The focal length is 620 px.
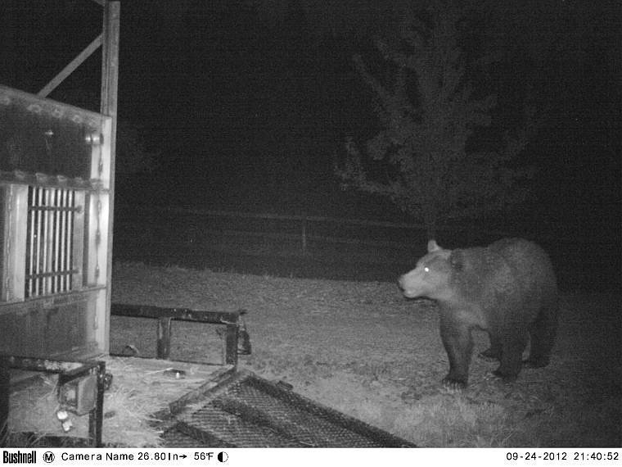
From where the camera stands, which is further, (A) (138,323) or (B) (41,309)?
(A) (138,323)

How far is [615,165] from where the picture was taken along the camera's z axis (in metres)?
34.8

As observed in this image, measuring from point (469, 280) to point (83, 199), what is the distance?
461cm

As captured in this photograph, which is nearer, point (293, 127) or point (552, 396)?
point (552, 396)

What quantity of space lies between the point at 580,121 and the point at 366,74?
1049 inches

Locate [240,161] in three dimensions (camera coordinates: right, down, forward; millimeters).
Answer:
(-5348, -5409, 47000)

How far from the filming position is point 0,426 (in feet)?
12.6

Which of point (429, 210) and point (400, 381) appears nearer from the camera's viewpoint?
point (400, 381)

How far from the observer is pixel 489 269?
25.9 ft

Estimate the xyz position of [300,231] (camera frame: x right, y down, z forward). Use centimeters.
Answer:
(-51, -10, 3081)

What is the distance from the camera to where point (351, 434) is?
5.16 m

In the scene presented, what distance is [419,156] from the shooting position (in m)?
12.1

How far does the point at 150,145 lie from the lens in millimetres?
40750

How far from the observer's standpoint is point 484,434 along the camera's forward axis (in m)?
6.09

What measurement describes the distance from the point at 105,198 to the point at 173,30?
48383 mm

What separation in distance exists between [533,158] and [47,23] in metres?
27.5

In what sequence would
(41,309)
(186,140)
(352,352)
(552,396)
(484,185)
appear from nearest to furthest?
(41,309) < (552,396) < (352,352) < (484,185) < (186,140)

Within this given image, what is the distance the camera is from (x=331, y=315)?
1142 cm

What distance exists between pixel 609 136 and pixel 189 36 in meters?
31.6

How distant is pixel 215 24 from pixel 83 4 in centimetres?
2307

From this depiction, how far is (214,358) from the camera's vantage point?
8367 millimetres

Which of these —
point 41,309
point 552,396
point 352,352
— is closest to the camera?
point 41,309

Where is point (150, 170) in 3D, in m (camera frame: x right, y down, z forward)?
(-8.51, -3.31, 32.94)
